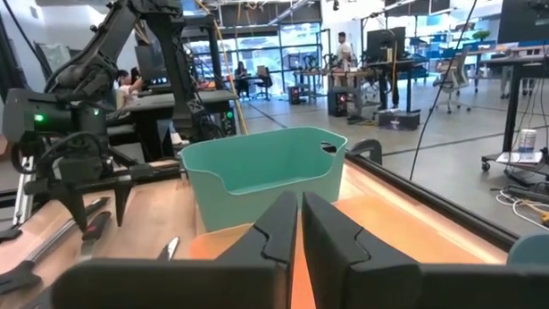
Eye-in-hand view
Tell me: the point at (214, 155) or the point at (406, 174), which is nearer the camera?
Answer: the point at (214, 155)
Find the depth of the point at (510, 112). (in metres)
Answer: 2.41 metres
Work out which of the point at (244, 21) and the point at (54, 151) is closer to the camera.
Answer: the point at (54, 151)
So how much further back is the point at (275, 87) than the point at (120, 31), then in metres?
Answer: 5.03 metres
